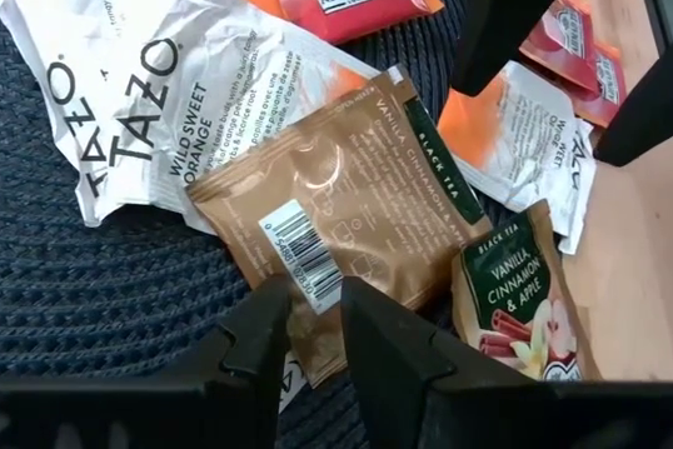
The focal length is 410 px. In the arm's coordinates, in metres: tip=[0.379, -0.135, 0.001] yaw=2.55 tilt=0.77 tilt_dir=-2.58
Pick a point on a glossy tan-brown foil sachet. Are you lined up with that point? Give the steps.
Glossy tan-brown foil sachet: at (342, 224)
Where the gripper would land if lowered straight down: (319, 297)
Gap right in the picture ≈ -0.002 m
Gap up in the picture ≈ 0.016 m
Picture right, in the arm's axes = (cos(yaw), sin(yaw)) = (cos(2.55), sin(2.55)) = (-0.830, 0.558)
Picture up, in the arm's axes = (-sin(yaw), cos(yaw)) = (-0.558, -0.830)
Move = gap right × picture right + gap up × picture up = -0.002 × (-0.830, 0.558) + 0.016 × (-0.558, -0.830) = (-0.007, -0.014) m
New position = tip + move = (0.379, -0.135) + (-0.007, -0.014) = (0.372, -0.149) m
Length of the move = √((-0.007)² + (-0.014)²) = 0.016 m
Lined up (within 0.02 m)? 0.016 < 0.02, so yes
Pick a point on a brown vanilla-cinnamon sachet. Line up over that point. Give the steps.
Brown vanilla-cinnamon sachet: at (517, 299)
Where the gripper would land if lowered straight down: (319, 297)
Gap right in the picture ≈ 0.059 m
Gap up in the picture ≈ 0.001 m
Picture right, in the arm's axes = (cos(yaw), sin(yaw)) = (cos(2.55), sin(2.55)) = (-0.830, 0.558)
Picture up, in the arm's axes = (-sin(yaw), cos(yaw)) = (-0.558, -0.830)
Move = gap right × picture right + gap up × picture up = 0.059 × (-0.830, 0.558) + 0.001 × (-0.558, -0.830) = (-0.050, 0.032) m
New position = tip + move = (0.379, -0.135) + (-0.050, 0.032) = (0.329, -0.103) m
Length of the move = √((-0.050)² + 0.032²) = 0.059 m
Lined up to begin with (within 0.02 m)? 0.059 ≥ 0.02, so no
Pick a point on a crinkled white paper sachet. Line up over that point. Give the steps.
Crinkled white paper sachet: at (160, 105)
Where the gripper would land if lowered straight down: (319, 297)
Gap right in the picture ≈ -0.046 m
Gap up in the picture ≈ 0.036 m
Picture right, in the arm's axes = (cos(yaw), sin(yaw)) = (cos(2.55), sin(2.55)) = (-0.830, 0.558)
Picture up, in the arm's axes = (-sin(yaw), cos(yaw)) = (-0.558, -0.830)
Move = gap right × picture right + gap up × picture up = -0.046 × (-0.830, 0.558) + 0.036 × (-0.558, -0.830) = (0.018, -0.056) m
New position = tip + move = (0.379, -0.135) + (0.018, -0.056) = (0.397, -0.191) m
Length of the move = √(0.018² + (-0.056)²) = 0.059 m
Lined up to begin with (within 0.02 m)? 0.059 ≥ 0.02, so no
